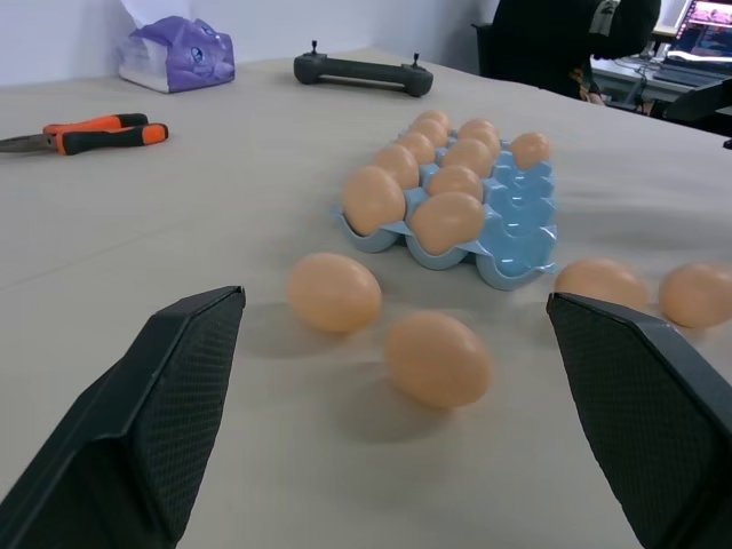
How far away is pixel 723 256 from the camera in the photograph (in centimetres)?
34.0

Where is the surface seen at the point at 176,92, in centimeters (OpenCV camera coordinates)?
(-24.3, -23.9, 58.3)

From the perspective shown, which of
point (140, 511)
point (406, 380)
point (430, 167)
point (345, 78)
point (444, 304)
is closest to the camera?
point (140, 511)

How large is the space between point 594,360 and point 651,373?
0.051 ft

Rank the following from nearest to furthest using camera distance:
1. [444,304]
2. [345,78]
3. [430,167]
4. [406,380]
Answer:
[406,380] → [444,304] → [430,167] → [345,78]

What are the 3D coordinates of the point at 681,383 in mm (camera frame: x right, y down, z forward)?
(45, 16, 63)

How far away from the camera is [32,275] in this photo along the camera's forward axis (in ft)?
0.78

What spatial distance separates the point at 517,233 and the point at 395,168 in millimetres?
97

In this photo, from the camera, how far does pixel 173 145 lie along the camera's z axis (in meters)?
0.42

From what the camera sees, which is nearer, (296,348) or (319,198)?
(296,348)

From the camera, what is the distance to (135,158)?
15.20 inches

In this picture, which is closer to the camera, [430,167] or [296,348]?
[296,348]

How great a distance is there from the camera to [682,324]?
256mm

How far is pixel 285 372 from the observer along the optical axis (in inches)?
7.76

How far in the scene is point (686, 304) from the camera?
249 mm

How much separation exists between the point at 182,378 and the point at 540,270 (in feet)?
0.74

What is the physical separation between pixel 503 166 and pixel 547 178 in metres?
0.05

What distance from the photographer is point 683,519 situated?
0.202 ft

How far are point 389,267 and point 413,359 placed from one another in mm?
109

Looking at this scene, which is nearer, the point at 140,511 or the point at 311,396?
the point at 140,511

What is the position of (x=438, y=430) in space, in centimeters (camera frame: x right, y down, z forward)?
(3.0, 6.2, 17.7)

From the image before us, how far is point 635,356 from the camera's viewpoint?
7.2 cm
